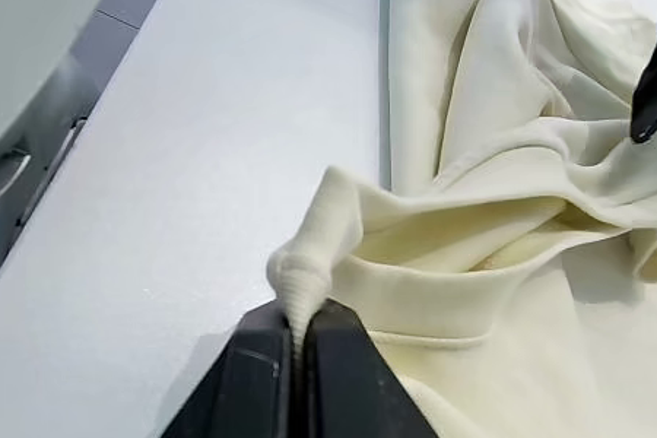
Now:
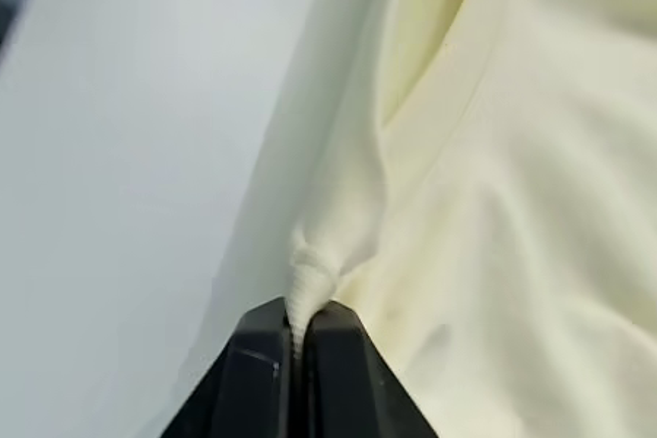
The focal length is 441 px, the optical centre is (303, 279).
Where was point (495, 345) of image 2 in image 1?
out of view
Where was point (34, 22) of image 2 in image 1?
out of view
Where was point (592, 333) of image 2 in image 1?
out of view
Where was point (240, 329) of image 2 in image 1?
on the gripper
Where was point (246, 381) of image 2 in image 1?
on the gripper
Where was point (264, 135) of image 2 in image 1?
out of view
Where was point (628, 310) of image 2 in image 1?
out of view
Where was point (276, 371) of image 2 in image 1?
on the gripper
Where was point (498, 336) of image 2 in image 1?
out of view
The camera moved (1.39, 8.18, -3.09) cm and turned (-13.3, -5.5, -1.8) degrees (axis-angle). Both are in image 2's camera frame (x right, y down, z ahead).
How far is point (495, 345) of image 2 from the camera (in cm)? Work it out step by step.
Same point in image 1: out of view, so can't triangulate
Estimated depth ≈ 12.2 cm
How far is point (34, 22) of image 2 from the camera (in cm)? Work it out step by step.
Same point in image 1: out of view, so can't triangulate
Estimated depth ≈ 12.5 cm
